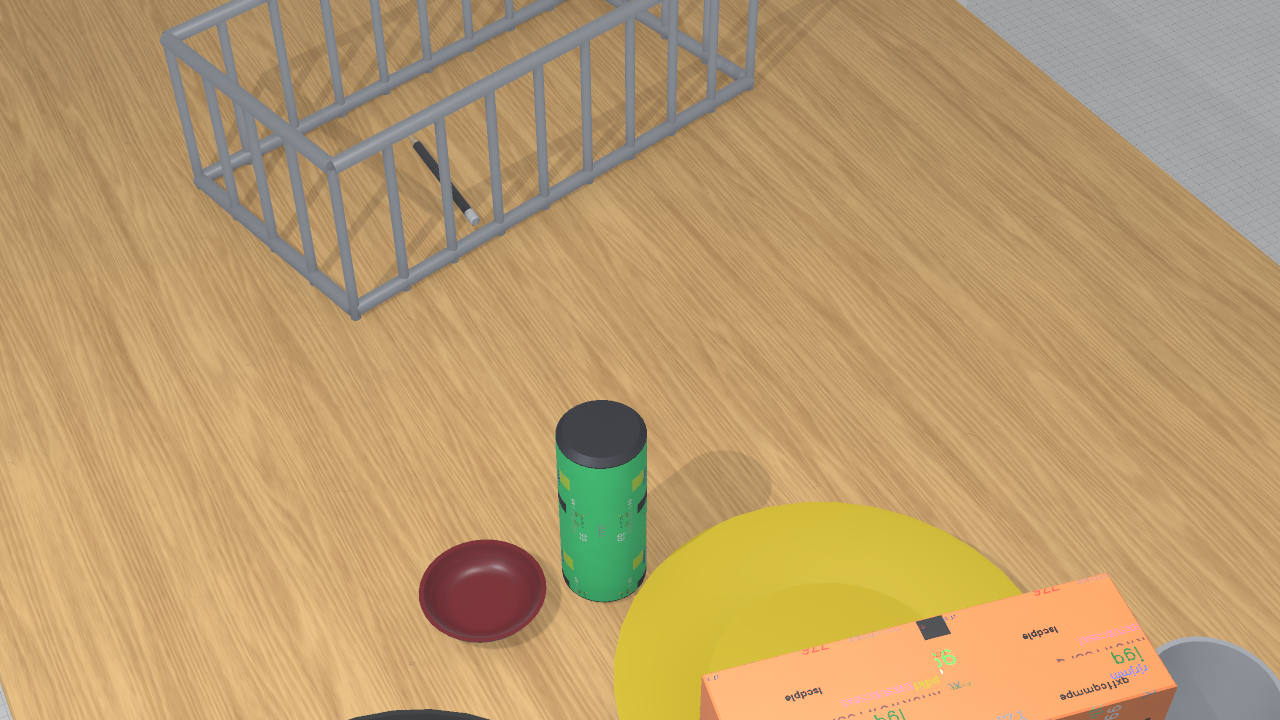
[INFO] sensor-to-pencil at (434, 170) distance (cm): 134.2
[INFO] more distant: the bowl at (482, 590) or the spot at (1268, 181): spot at (1268, 181)
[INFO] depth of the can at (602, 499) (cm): 98.0
